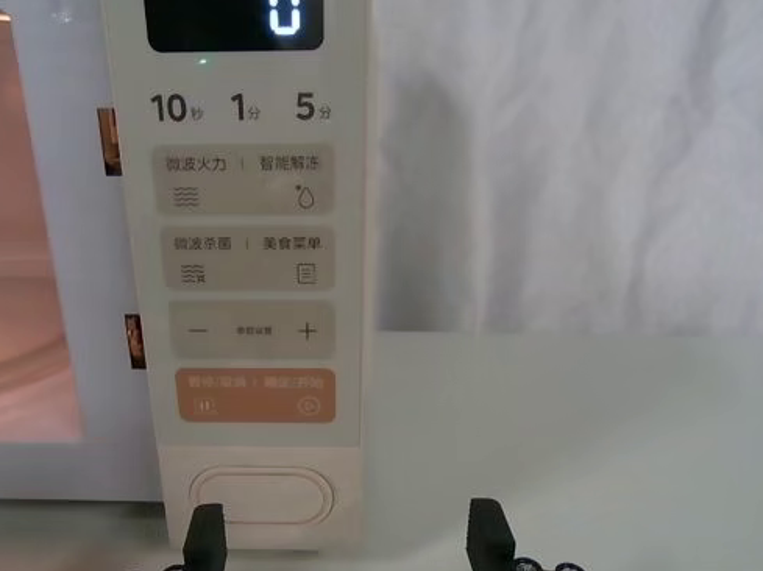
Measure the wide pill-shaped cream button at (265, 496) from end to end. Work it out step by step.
True size ≈ 5.7 cm
Edges: (189, 496), (331, 496)
Apparent size = 331 − 189 = 142 px
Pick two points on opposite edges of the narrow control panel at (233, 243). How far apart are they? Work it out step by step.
True size ≈ 8.0 cm
Edges: (131, 244), (370, 243)
Apparent size = √((370 − 131)² + (244 − 243)²) = 239 px
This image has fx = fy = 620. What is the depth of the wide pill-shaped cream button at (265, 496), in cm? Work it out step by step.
Depth = focal length × true size ÷ apparent size = 620 × 5.7 ÷ 142 = 24.9 cm
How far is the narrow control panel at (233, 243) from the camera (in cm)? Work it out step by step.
Depth = focal length × true size ÷ apparent size = 620 × 8.0 ÷ 239 = 20.8 cm
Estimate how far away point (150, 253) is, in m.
0.208
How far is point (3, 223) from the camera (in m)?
0.495
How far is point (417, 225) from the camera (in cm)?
55.1
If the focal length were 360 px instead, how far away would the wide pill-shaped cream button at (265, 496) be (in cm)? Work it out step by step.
Depth = focal length × true size ÷ apparent size = 360 × 5.7 ÷ 142 = 14.5 cm
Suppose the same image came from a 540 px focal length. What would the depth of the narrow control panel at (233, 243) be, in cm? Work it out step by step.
Depth = focal length × true size ÷ apparent size = 540 × 8.0 ÷ 239 = 18.1 cm
